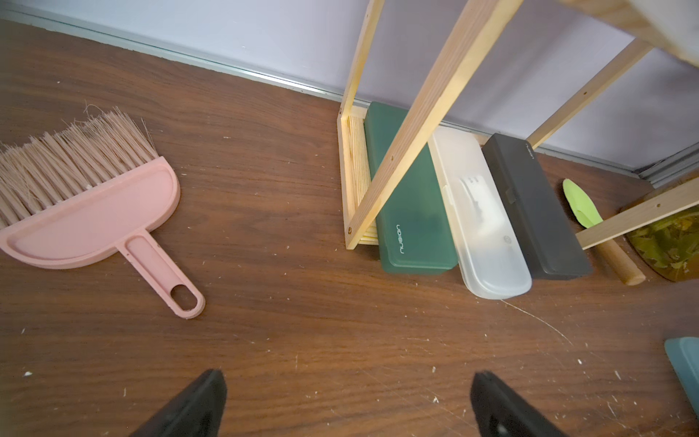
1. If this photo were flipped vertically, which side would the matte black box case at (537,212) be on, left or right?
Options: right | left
right
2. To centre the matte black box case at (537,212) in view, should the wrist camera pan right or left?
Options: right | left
right
